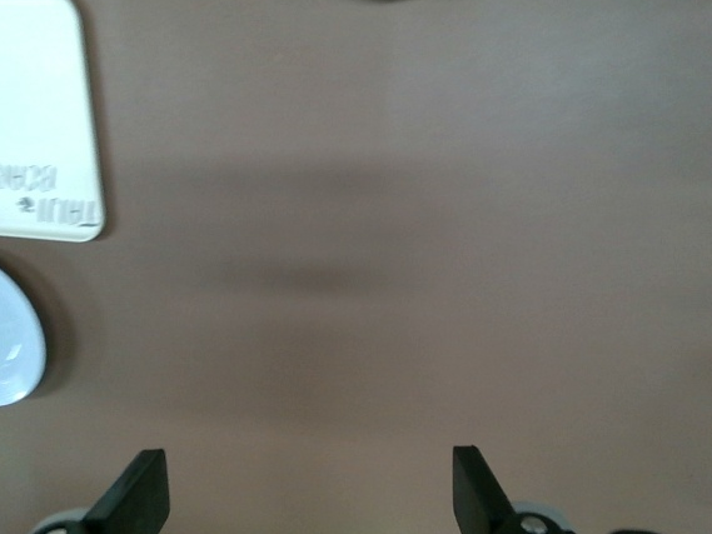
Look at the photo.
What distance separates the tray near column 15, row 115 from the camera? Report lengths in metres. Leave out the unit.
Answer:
0.537
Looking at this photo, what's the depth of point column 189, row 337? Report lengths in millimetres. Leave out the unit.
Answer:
586
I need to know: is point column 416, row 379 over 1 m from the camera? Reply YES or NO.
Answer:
NO.
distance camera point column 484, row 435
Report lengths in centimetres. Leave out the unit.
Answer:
55.5
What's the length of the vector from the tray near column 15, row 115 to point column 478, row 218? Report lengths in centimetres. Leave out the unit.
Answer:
52.5
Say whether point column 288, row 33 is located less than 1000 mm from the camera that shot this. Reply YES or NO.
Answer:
YES.
